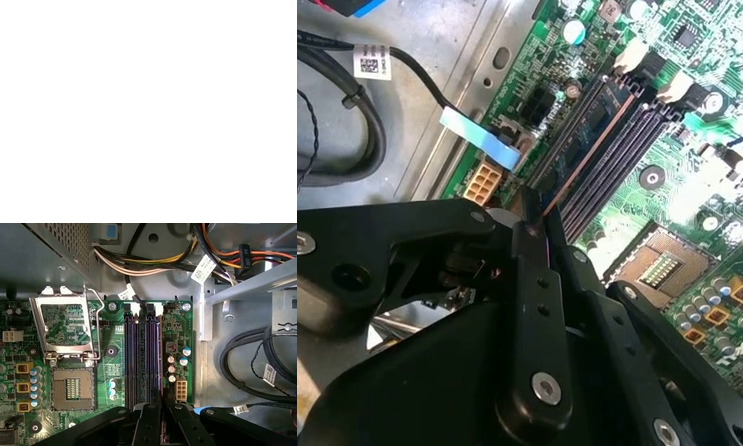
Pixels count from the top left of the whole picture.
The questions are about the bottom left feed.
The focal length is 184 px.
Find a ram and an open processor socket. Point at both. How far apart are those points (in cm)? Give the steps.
Ram: pixel (158, 357), depth ≈ 17.1 cm
Open processor socket: pixel (72, 390), depth ≈ 17.7 cm
Gap in the image plane ≈ 9.0 cm
Depth gap = 17.7 - 17.1 = 0.6 cm
Distance = √(gap in the image plane² + depth gap²) = √(9.0² + 0.6²) = 9.0 cm
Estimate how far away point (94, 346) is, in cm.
17.4
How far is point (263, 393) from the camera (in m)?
0.183
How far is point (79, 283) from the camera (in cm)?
14.3
